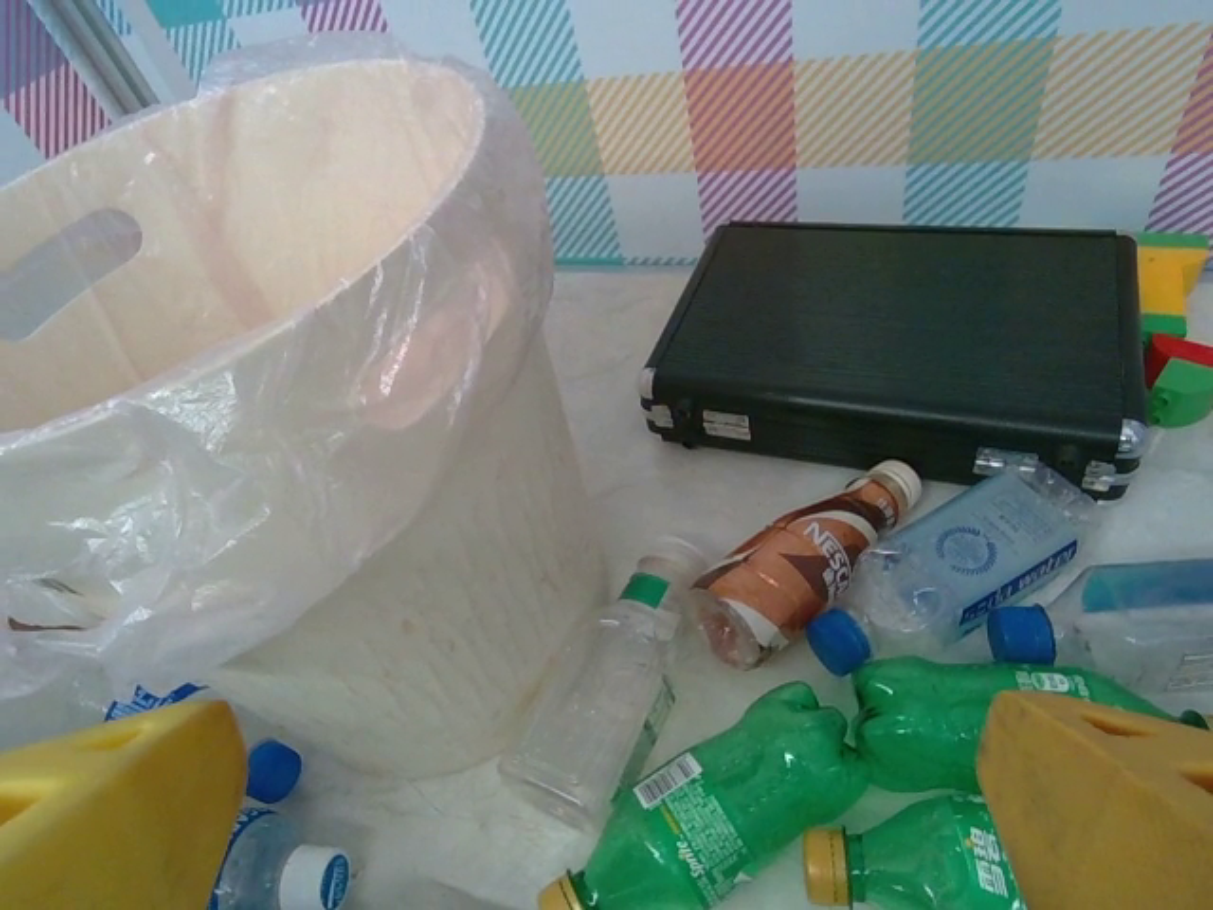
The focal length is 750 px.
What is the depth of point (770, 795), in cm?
32.4
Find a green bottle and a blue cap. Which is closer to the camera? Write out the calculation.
Green bottle: at (696, 829), depth ≈ 31.5 cm
Blue cap: at (836, 636), depth ≈ 38.0 cm
Comparison: 31.5 < 38.0
Answer: green bottle
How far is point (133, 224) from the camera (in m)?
0.382
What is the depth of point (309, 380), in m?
0.207
